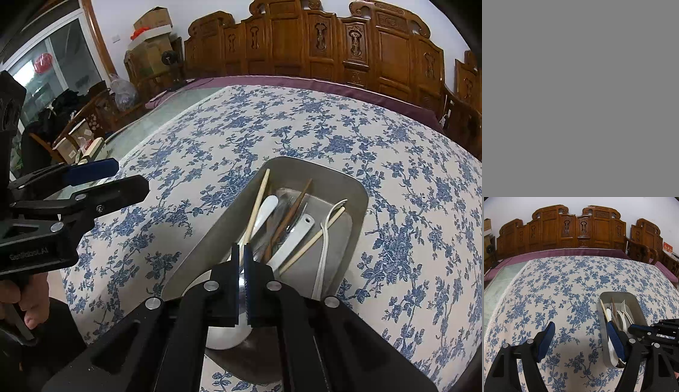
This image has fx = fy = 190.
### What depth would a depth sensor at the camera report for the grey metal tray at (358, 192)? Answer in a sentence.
In camera coordinates, the grey metal tray at (358, 192) has a depth of 16.7 centimetres.

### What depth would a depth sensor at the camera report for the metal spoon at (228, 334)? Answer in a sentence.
In camera coordinates, the metal spoon at (228, 334) has a depth of 12.6 centimetres.

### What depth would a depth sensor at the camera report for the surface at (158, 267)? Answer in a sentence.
In camera coordinates, the surface at (158, 267) has a depth of 21.0 centimetres.

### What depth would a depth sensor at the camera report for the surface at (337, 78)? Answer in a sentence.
In camera coordinates, the surface at (337, 78) has a depth of 80.6 centimetres.

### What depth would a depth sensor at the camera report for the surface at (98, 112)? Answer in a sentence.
In camera coordinates, the surface at (98, 112) has a depth of 81.5 centimetres.

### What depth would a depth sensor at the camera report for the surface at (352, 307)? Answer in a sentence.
In camera coordinates, the surface at (352, 307) has a depth of 13.6 centimetres.

